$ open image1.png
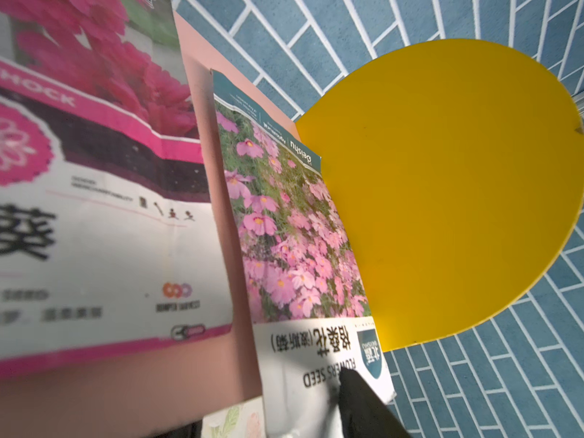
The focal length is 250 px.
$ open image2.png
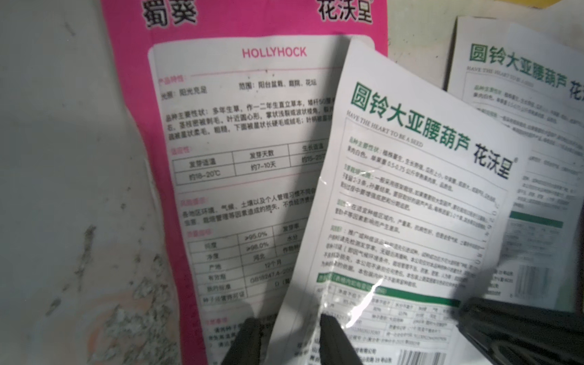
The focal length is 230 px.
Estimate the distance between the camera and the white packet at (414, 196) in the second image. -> The depth is 10.6 cm.
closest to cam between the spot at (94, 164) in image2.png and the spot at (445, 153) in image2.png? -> The spot at (94, 164) in image2.png, I think.
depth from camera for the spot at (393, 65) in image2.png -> About 10.2 cm from the camera.
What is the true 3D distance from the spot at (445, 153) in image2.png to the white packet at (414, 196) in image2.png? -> Approximately 2.4 cm.
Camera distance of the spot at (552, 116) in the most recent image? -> It's 13.0 cm away.
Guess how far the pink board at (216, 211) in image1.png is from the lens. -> That's 9.5 cm.
